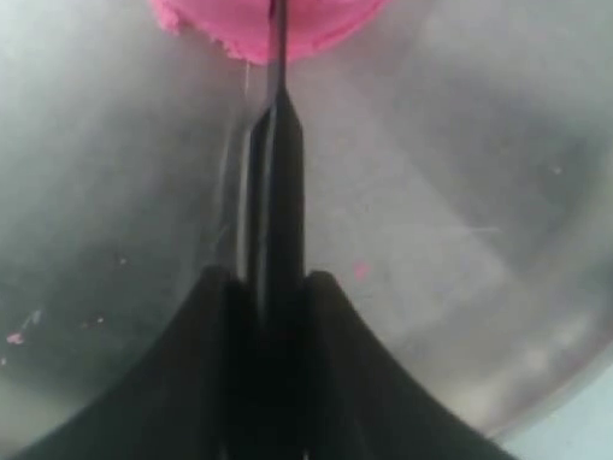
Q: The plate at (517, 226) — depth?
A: 14.9 centimetres.
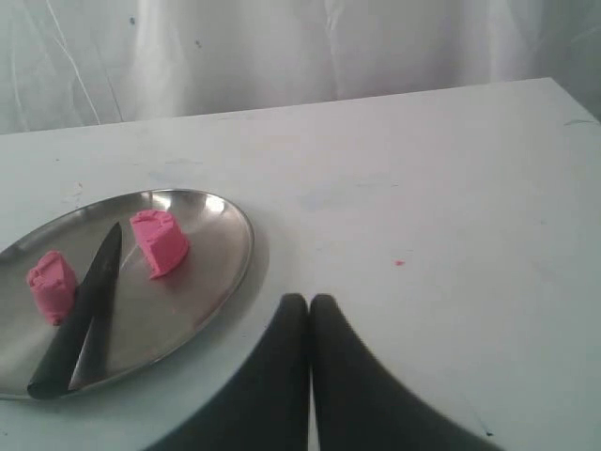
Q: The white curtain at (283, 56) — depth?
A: 73.9 centimetres.
